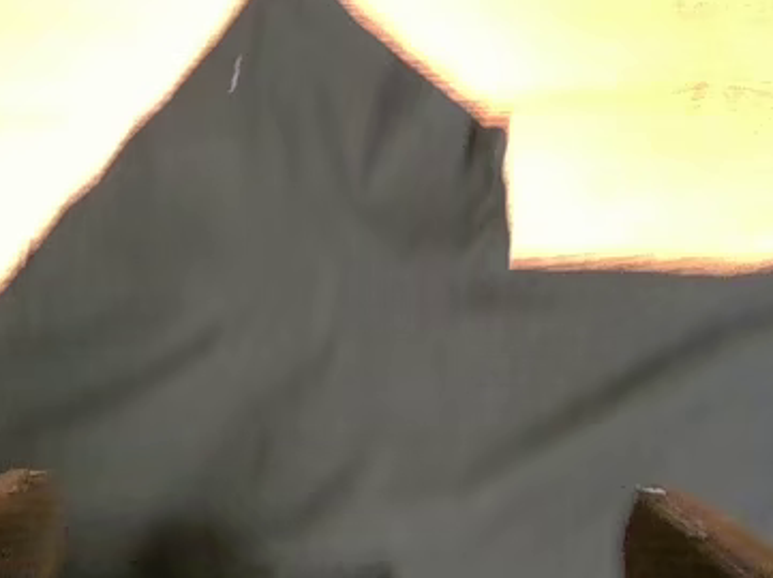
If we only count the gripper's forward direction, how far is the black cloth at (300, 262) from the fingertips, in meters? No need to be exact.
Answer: 0.20 m
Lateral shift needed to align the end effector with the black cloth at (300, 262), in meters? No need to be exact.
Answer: left 0.02 m
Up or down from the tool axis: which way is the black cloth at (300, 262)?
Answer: down
